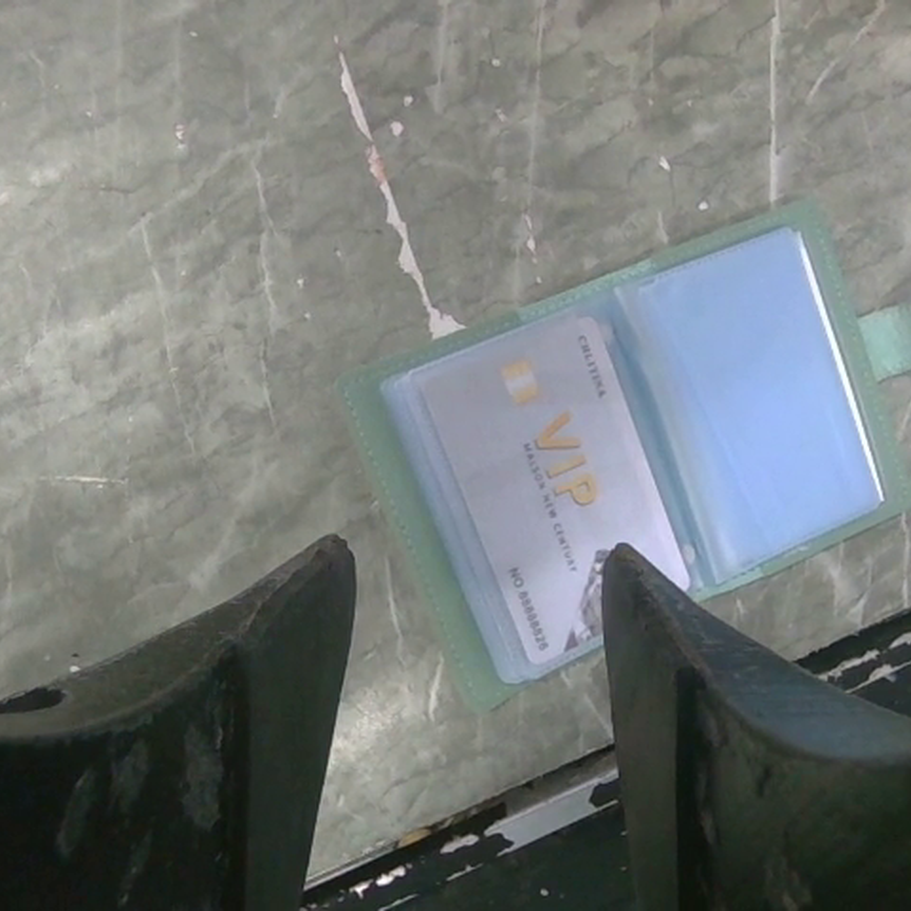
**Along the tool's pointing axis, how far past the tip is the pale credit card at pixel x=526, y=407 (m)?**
approximately 0.07 metres

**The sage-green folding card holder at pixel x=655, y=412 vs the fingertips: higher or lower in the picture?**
higher

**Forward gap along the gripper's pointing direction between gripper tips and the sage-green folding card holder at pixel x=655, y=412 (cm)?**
approximately 8 centimetres

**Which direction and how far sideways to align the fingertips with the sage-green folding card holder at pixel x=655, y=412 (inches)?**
2 inches right

